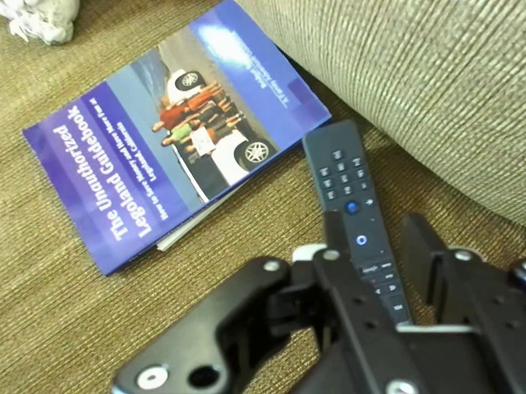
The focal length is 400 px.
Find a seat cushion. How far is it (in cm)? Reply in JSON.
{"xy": [50, 322], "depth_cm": 33.1}
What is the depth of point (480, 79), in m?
0.21
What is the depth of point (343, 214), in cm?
32.2
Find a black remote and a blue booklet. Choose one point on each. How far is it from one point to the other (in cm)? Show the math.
Black remote: at (332, 145), depth ≈ 33.2 cm
Blue booklet: at (153, 145), depth ≈ 34.8 cm
Gap across the image ≈ 15.4 cm
Depth gap = 34.8 − 33.2 = 1.6 cm
Distance = √(gap across the image² + depth gap²) = √(15.4² + 1.6²) = 15.5 cm
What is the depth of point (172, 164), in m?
0.34
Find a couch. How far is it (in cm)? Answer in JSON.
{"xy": [486, 88], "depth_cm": 21.3}
